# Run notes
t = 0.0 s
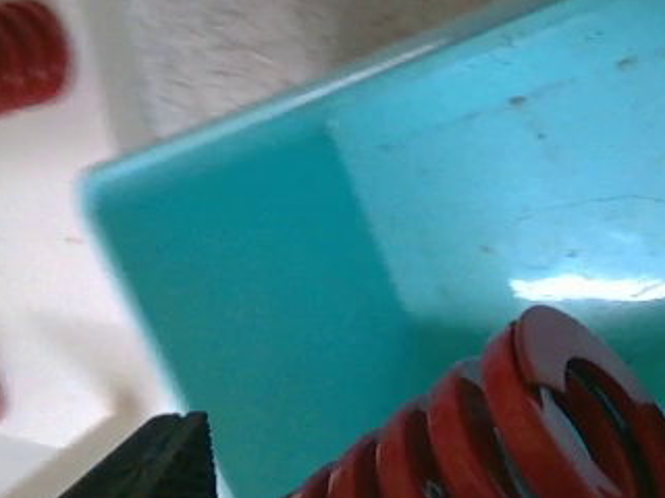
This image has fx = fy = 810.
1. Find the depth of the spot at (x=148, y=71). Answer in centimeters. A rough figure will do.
23 cm
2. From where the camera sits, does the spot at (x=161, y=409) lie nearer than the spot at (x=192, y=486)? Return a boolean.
false
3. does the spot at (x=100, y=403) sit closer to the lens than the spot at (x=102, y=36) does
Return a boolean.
false
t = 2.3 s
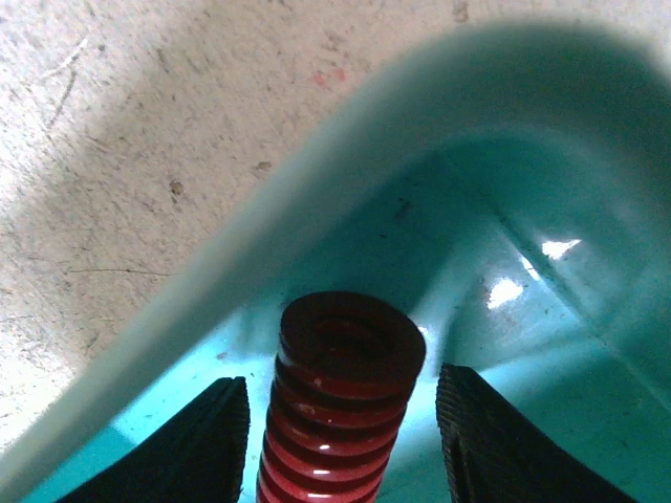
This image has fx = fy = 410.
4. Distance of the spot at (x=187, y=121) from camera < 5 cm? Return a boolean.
false
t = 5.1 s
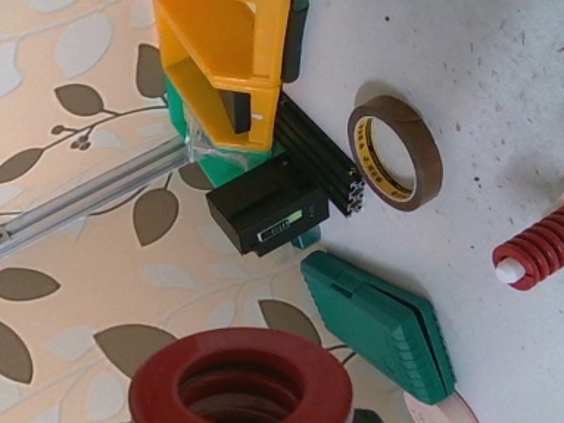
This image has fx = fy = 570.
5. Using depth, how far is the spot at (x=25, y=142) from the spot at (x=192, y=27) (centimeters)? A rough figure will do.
27 cm
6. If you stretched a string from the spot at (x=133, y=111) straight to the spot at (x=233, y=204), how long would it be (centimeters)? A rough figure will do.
23 cm
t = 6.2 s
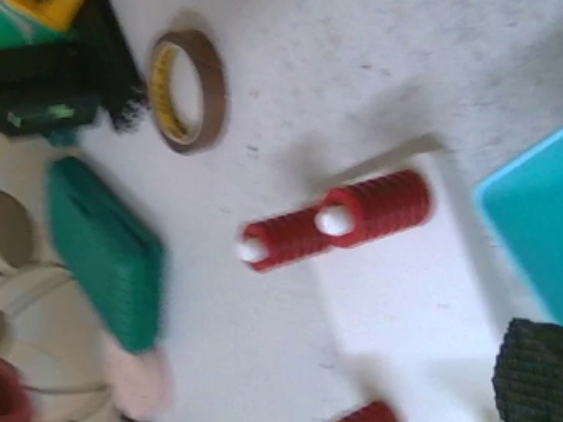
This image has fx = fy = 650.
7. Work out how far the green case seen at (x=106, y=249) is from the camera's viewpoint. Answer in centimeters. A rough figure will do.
63 cm
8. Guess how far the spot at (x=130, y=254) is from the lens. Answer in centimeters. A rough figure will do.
61 cm
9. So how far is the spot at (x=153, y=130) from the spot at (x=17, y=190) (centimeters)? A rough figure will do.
29 cm
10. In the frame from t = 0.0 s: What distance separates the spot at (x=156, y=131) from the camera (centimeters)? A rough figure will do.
23 cm
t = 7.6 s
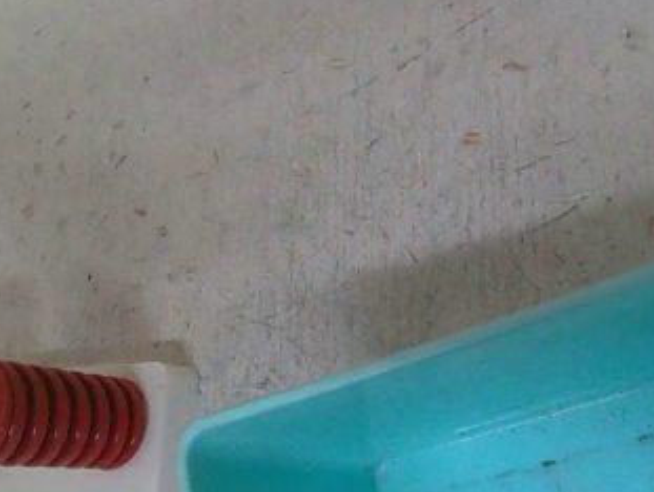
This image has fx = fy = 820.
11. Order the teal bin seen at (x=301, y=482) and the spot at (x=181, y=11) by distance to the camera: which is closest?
the teal bin seen at (x=301, y=482)
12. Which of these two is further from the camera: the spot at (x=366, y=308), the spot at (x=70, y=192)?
the spot at (x=70, y=192)
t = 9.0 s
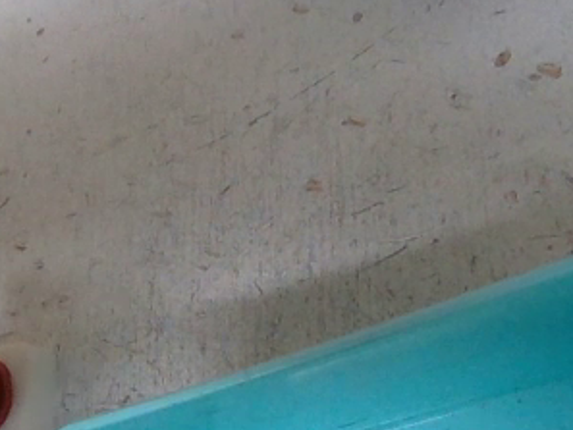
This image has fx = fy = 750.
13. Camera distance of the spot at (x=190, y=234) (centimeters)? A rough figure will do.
27 cm
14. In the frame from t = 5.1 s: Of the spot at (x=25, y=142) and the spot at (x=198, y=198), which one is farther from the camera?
the spot at (x=198, y=198)
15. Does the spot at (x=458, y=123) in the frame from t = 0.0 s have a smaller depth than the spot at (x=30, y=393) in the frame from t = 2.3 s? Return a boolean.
false
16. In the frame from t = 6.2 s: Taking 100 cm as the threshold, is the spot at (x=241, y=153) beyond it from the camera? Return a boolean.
false
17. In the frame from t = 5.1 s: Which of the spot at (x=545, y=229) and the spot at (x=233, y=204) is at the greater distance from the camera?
the spot at (x=233, y=204)
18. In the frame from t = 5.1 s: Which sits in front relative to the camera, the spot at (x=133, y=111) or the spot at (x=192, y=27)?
the spot at (x=192, y=27)
